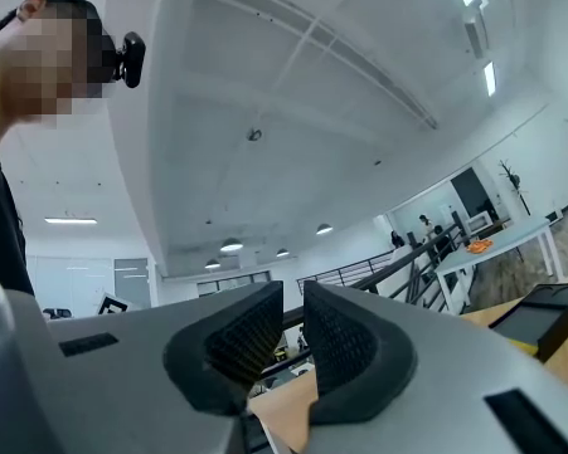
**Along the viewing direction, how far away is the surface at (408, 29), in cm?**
137.2 cm

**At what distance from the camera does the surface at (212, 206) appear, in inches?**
193.2 in

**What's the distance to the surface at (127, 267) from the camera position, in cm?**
420.7 cm

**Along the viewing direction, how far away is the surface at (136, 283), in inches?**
165.3 in

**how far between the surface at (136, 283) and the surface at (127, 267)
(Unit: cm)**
48.0 cm

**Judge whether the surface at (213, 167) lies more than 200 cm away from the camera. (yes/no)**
yes

